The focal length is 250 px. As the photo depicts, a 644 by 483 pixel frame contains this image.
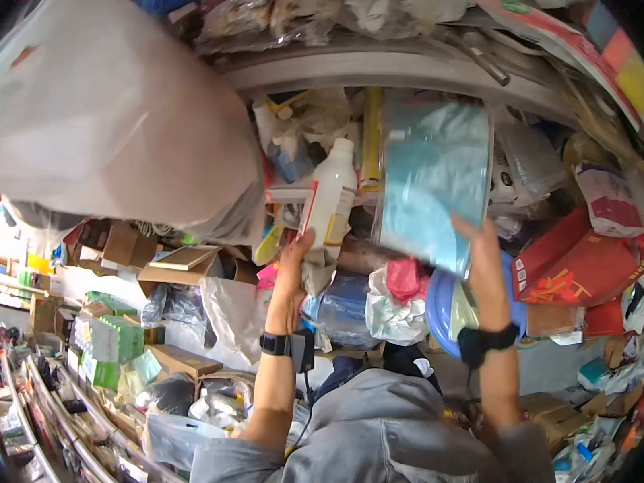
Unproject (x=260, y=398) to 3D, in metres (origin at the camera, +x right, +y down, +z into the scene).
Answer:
(-0.100, 0.258, 0.338)

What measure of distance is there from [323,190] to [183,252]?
980 mm

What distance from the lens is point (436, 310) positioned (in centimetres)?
61.7

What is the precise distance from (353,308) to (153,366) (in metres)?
1.426

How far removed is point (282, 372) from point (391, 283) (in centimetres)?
50.1

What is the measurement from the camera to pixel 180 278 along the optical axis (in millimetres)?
860

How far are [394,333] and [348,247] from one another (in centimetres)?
34.9

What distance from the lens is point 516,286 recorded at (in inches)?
20.81

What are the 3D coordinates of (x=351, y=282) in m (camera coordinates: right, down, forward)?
(0.122, 0.171, 1.024)

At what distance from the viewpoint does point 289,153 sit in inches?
18.63

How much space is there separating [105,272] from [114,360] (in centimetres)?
102.9

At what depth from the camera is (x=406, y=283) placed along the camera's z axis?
73.7 cm

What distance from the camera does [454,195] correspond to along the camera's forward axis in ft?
0.994

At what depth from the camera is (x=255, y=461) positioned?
0.180 m

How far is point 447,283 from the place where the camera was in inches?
24.58

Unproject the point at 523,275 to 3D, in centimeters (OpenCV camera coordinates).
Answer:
(57.5, 9.0, 52.6)

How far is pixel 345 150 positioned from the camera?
35.2 centimetres

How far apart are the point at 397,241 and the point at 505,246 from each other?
0.557m
